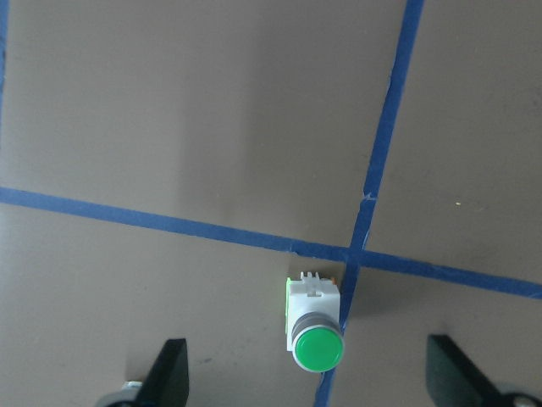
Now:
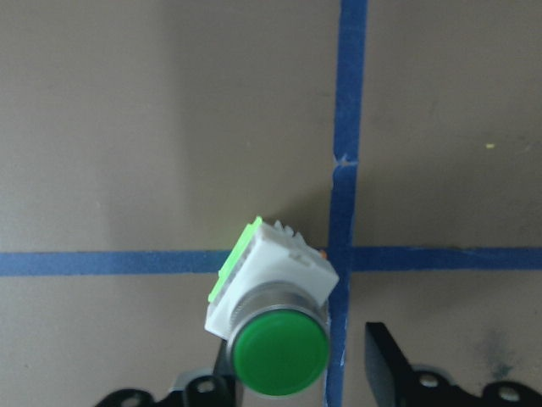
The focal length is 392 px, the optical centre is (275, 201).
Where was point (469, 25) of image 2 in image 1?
[455, 131]
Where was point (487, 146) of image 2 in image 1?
[456, 203]
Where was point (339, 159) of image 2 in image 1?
[365, 195]
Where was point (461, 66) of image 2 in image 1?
[447, 154]
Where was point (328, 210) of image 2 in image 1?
[353, 225]
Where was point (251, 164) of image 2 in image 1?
[313, 189]
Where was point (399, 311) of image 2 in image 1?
[386, 298]
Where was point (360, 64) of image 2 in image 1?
[388, 143]
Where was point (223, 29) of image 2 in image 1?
[313, 110]
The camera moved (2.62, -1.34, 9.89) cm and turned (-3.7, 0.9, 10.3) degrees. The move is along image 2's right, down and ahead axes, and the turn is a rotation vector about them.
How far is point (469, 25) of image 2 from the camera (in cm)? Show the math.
Same point in image 1: (455, 131)
Lens distortion: small
With the camera's turn undone = (455, 131) rotated by (3.7, -0.9, -10.3) degrees = (433, 74)
Disparity in y = 74 - 25 = 49 px
Pixels from centre = 74 - 201 = -127 px
Depth = (focal length * move down - pixels from centre * move ahead) / disparity = (392 * (-1.34) - (-127) * 9.89) / 49 = (-525.28 - (-1256.03)) / 49 = 730.75 / 49 = 14.9 cm
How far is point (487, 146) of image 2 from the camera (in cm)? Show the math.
Same point in image 1: (456, 203)
Lens distortion: small
With the camera's turn undone = (456, 203) rotated by (3.7, -0.9, -10.3) degrees = (445, 146)
Disparity in x = 445 - 487 = -42 px
Pixels from centre = 445 - 275 = 170 px
Depth = (focal length * move right - pixels from centre * move ahead) / disparity = (392 * 2.62 - 170 * 9.89) / (-42) = (1027.04 - 1681.3) / (-42) = -654.26 / (-42) = 15.6 cm
